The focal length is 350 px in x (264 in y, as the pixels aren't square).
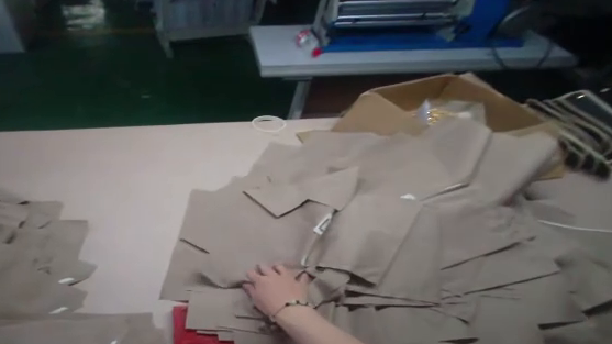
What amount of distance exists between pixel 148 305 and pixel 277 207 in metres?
0.366

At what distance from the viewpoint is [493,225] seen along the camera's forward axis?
2.350ft

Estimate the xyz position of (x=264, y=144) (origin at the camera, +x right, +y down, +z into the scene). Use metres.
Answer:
(-0.111, -0.094, 0.984)

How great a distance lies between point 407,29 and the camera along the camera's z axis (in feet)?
5.775

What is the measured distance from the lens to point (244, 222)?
705 millimetres

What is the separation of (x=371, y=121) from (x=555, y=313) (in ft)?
2.018

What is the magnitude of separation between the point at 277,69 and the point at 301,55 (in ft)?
0.470

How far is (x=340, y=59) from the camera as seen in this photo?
1.686m

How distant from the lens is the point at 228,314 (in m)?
0.511

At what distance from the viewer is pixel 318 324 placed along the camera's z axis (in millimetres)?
419

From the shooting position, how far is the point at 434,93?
3.546 ft

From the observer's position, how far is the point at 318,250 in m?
0.638

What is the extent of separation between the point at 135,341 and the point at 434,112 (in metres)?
0.956

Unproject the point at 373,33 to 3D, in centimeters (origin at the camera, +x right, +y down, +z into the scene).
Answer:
(21.6, -68.7, 174.1)

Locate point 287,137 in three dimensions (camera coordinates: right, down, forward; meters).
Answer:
(-0.055, -0.119, 1.024)

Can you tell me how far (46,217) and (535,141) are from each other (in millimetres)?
958

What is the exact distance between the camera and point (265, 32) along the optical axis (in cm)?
175.8
